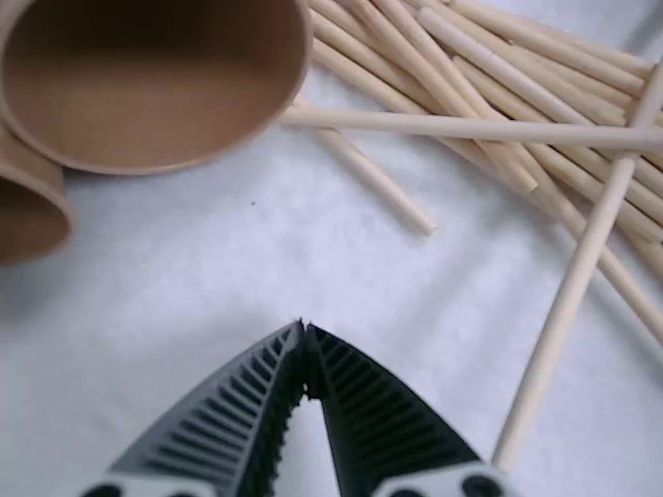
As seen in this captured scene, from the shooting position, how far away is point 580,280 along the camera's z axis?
5.27 inches

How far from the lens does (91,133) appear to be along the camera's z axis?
130 mm

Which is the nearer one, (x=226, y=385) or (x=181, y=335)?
(x=226, y=385)

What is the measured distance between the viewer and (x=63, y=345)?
0.146 meters

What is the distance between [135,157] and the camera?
135 millimetres

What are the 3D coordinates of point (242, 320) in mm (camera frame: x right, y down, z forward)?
(-27, 22, 142)

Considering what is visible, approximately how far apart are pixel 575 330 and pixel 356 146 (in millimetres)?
85

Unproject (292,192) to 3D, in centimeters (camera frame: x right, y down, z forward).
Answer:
(-1.3, -1.8, 14.8)

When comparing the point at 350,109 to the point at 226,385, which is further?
the point at 350,109

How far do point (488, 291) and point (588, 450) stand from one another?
0.051 m

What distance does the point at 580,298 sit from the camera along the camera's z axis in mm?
135

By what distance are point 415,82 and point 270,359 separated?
0.322ft

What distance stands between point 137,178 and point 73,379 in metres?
0.066

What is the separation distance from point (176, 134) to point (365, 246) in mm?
66

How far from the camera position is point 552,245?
0.455 ft

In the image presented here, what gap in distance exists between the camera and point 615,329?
134 millimetres

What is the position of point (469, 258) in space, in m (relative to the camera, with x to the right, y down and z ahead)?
(0.041, 0.003, 0.140)

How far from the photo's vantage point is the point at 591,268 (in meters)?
0.133

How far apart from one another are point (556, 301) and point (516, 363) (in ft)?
0.071

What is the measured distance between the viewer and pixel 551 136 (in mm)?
139

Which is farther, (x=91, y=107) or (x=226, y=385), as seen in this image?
(x=91, y=107)
